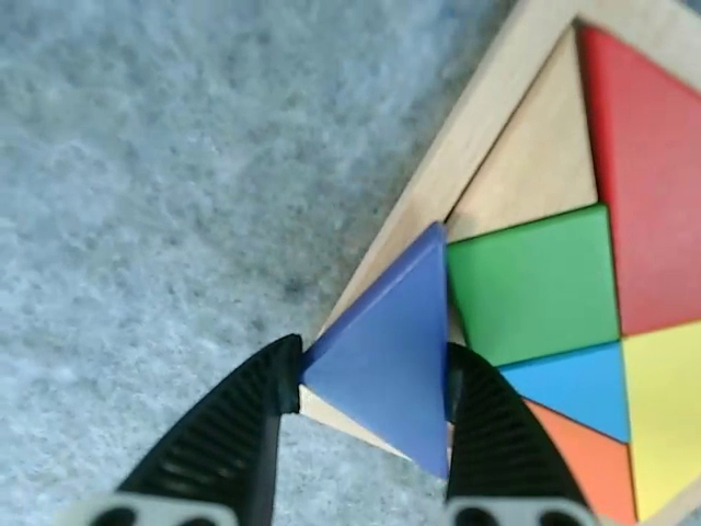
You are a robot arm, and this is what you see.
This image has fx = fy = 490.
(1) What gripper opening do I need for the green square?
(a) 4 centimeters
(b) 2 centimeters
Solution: (a) 4 centimeters
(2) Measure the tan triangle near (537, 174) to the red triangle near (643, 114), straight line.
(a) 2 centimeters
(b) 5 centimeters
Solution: (a) 2 centimeters
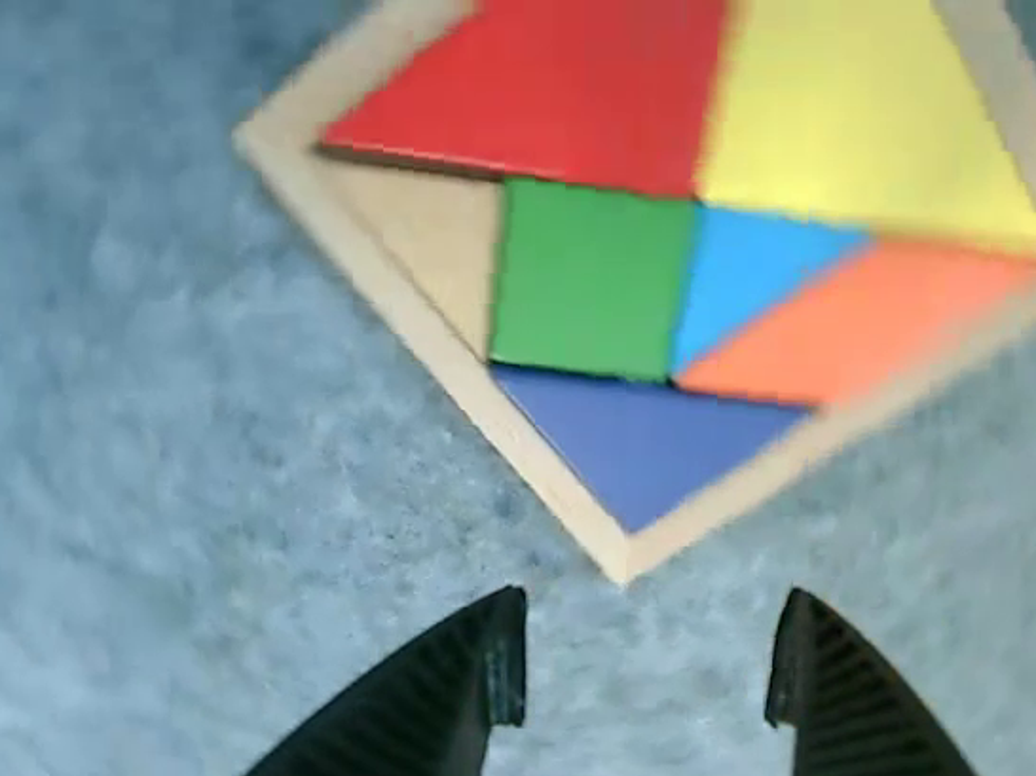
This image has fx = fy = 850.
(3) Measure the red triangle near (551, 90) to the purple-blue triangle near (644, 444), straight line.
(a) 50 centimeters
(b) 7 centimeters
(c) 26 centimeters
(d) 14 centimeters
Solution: (b) 7 centimeters
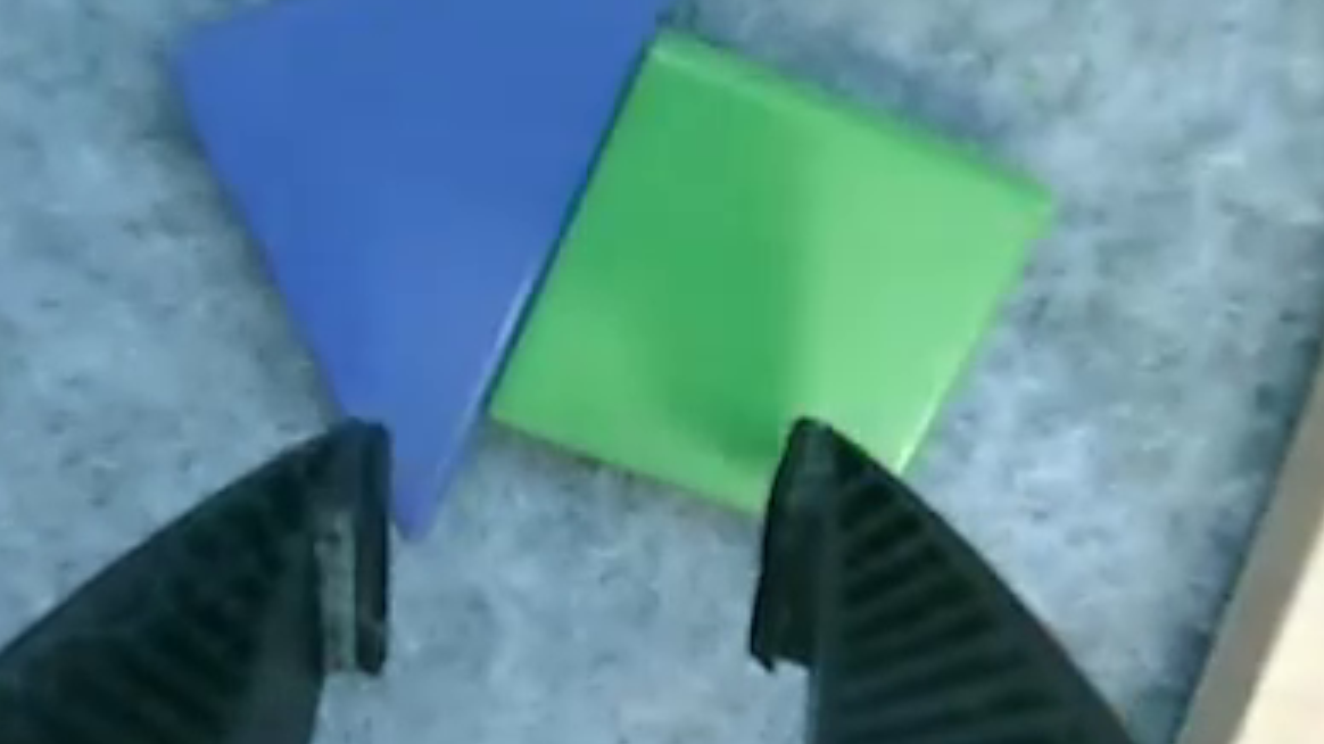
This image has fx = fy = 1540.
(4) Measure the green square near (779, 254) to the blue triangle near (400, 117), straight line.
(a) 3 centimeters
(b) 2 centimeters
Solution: (a) 3 centimeters
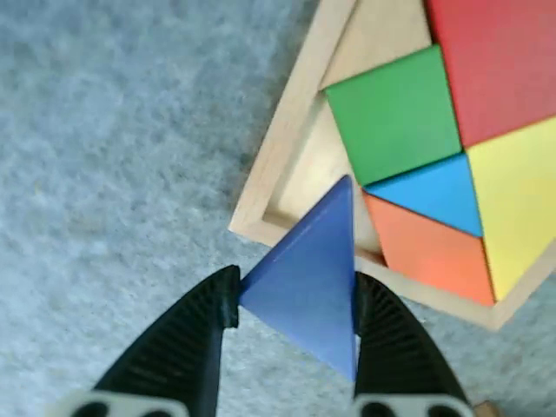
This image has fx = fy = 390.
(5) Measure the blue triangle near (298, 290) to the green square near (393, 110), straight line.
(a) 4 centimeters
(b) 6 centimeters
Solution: (b) 6 centimeters
